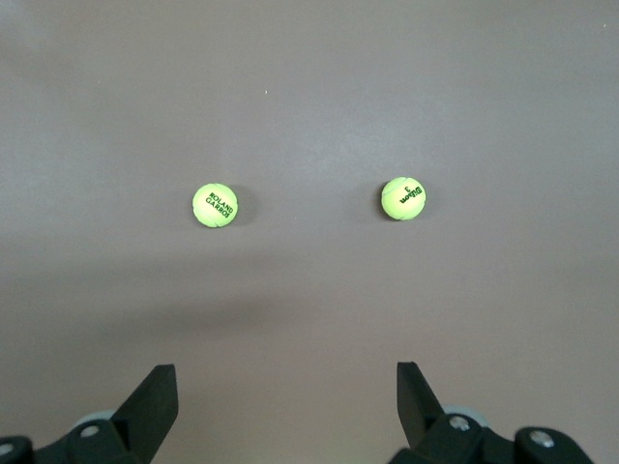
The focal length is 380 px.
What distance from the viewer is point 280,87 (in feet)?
1.976

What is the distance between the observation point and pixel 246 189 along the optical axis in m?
0.616

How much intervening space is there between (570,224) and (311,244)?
45.4 cm

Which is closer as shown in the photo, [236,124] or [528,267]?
[236,124]

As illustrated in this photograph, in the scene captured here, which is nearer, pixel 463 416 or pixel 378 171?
pixel 463 416

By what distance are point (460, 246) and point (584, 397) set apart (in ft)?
1.240

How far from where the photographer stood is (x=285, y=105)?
23.85 inches

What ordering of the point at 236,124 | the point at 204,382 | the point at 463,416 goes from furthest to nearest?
1. the point at 204,382
2. the point at 236,124
3. the point at 463,416

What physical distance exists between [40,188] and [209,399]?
44.8 centimetres

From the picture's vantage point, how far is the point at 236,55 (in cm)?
59.3

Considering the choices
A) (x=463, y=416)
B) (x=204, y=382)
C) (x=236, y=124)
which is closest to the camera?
(x=463, y=416)

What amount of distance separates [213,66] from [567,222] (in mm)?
655

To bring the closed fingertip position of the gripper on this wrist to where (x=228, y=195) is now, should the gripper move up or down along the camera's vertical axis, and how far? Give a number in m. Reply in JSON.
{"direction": "up", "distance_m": 0.117}

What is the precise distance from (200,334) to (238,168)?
28.9 centimetres

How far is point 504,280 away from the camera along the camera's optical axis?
65.5 cm

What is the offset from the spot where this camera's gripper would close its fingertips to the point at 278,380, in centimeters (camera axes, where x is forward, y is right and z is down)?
(48.8, -4.8, 19.7)

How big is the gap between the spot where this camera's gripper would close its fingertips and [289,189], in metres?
0.476

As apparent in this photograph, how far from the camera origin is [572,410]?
687mm

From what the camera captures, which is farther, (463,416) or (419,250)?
(419,250)

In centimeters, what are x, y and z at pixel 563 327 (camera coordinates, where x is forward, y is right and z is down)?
(66.9, 45.4, 16.9)

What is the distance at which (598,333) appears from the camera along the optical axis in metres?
0.674

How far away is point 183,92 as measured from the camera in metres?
0.595

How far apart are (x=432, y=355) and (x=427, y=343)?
24 millimetres

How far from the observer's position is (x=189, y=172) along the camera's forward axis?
0.609 metres

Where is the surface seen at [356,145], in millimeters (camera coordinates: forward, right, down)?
(618, 74, -145)

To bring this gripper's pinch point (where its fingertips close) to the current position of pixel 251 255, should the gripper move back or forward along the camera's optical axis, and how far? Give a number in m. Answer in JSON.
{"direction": "forward", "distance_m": 0.464}

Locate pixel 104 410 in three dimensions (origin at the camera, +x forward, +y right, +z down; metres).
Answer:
(0.641, -0.358, 0.306)
